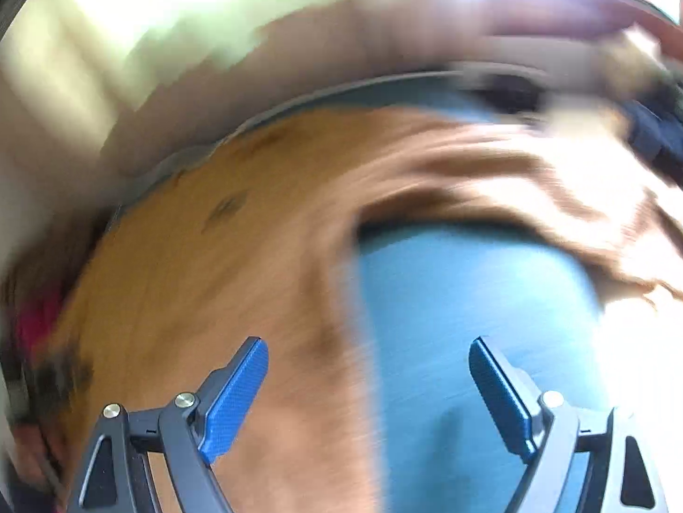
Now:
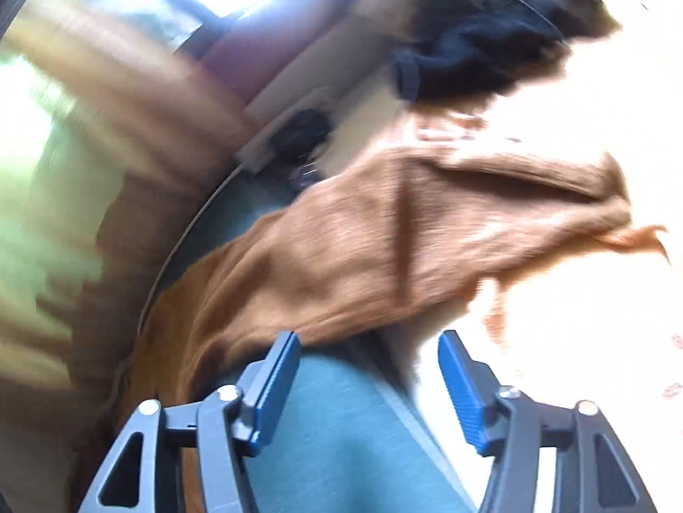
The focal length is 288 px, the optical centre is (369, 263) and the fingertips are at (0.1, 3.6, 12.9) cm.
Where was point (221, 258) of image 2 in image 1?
[449, 125]
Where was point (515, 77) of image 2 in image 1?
out of view
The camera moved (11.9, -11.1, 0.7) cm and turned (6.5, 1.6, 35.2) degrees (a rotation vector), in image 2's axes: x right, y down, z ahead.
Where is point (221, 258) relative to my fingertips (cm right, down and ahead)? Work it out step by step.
Match in image 1: (449, 125)
Lens distortion: too large to triangulate
Depth ≈ 23.0 cm
Right of the camera ≈ -13.0 cm
Down from the camera ≈ -0.5 cm
From the fingertips = (right, down, depth) - fingertips = (-13.0, -0.5, 23.0) - (0.1, 3.6, 12.9) = (-13.1, -4.1, 10.1) cm
If I closed now, would that point be between the fingertips? no
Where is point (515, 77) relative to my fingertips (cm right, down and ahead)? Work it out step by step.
Match in image 1: out of view, so can't triangulate
Depth ≈ 20.0 cm
Right of the camera ≈ 13.5 cm
Down from the camera ≈ -17.3 cm
From the fingertips = (right, down, depth) - fingertips = (13.5, -17.3, 20.0) - (0.1, 3.6, 12.9) = (13.4, -20.9, 7.1) cm
If I closed now, would that point be between the fingertips? no
